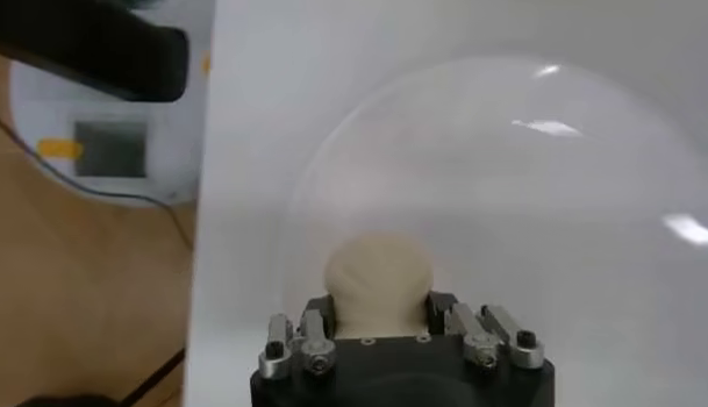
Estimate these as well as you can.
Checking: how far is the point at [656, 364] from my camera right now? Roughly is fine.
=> Estimated at 27 cm.
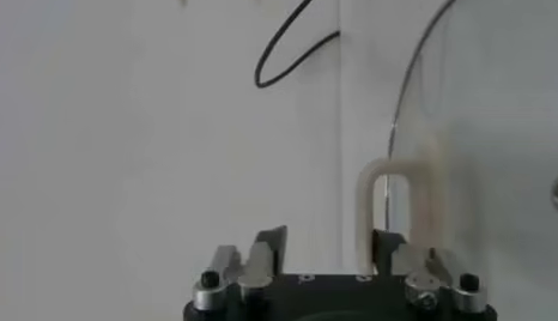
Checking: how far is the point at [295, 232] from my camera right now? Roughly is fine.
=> Estimated at 59 cm.
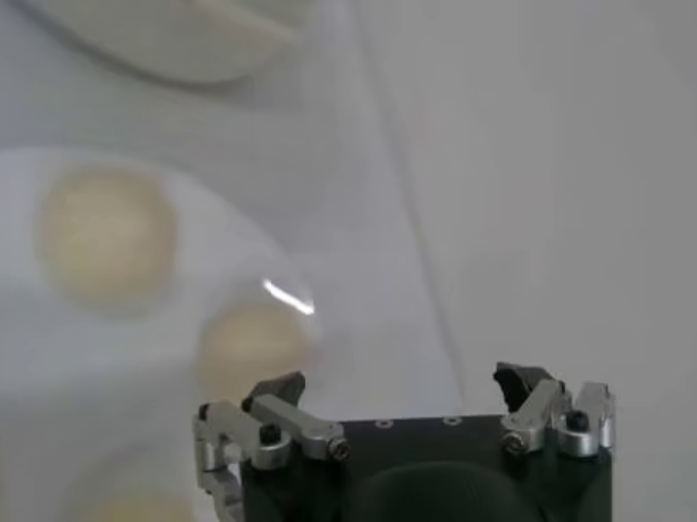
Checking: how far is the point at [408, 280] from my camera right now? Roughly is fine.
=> Estimated at 52 cm.
